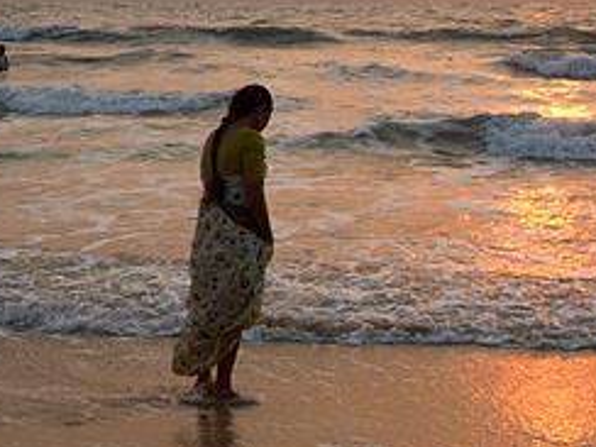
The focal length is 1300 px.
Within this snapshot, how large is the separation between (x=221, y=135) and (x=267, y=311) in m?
1.70

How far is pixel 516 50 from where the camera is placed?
2131cm

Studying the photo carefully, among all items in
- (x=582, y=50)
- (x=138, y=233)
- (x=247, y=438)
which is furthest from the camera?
(x=582, y=50)

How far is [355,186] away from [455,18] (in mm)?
10743

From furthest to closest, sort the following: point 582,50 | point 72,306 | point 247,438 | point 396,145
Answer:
point 582,50 > point 396,145 > point 72,306 > point 247,438

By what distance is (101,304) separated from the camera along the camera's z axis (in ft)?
20.9

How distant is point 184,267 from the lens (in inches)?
279

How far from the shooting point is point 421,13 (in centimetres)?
1831

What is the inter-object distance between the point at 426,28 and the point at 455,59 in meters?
0.71

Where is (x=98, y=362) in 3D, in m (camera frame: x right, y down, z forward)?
(-0.86, 0.60, 5.63)

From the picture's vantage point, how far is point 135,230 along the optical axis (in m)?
8.02

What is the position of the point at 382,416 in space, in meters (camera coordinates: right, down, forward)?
(0.32, 0.73, 5.02)

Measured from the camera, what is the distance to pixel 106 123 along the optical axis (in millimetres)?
14132

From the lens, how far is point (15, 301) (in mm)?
6365

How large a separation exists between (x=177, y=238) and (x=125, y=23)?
18160mm

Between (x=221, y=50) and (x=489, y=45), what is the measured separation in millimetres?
4663

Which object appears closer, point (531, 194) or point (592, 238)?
point (592, 238)

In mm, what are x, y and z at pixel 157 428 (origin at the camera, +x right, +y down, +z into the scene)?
(-519, 753, 4819)

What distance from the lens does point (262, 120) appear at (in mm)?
4811

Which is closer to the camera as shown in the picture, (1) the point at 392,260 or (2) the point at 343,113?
(1) the point at 392,260

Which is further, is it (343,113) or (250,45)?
(250,45)

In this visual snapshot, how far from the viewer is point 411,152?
11.9 m

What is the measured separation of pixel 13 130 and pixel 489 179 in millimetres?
5186
